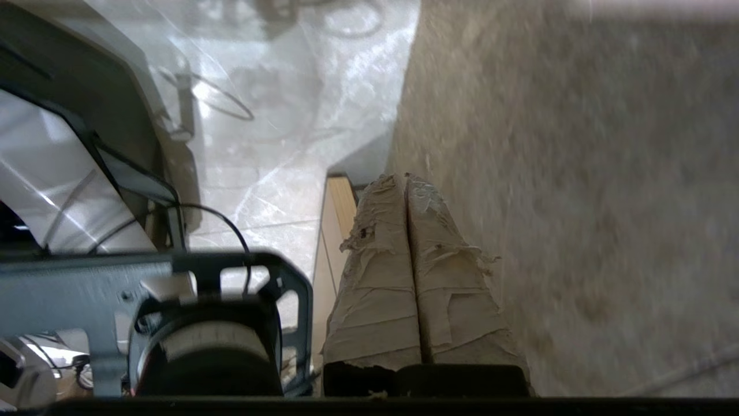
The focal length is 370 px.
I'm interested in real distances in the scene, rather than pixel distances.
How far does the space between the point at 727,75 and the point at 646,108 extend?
0.147 feet

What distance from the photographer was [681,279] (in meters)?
0.24

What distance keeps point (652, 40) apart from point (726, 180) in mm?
94

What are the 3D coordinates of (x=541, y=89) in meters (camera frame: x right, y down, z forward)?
(0.148, -0.105, 0.317)

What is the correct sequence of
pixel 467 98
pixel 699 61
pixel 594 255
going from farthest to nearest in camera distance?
pixel 467 98, pixel 594 255, pixel 699 61

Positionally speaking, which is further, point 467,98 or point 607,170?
point 467,98

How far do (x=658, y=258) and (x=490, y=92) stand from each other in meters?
0.22

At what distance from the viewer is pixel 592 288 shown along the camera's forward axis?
311 millimetres

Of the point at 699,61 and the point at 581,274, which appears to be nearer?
the point at 699,61

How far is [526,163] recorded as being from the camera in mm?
357

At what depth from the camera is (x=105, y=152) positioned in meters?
0.39

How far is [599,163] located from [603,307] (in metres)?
0.12

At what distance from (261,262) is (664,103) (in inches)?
11.45

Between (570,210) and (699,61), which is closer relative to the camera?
(699,61)

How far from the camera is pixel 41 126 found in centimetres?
33.3

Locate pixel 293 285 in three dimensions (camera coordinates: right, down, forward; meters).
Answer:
(-0.063, 0.061, 0.300)

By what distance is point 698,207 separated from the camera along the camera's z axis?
0.720 feet

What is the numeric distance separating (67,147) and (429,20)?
0.44 meters

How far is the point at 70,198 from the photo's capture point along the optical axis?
37.6 cm

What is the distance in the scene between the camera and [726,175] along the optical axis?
0.20 meters

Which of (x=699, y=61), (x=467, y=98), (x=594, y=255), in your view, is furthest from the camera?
(x=467, y=98)

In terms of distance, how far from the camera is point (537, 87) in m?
0.32

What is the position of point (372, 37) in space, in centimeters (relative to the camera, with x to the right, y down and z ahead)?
(0.2, -24.2, 51.2)
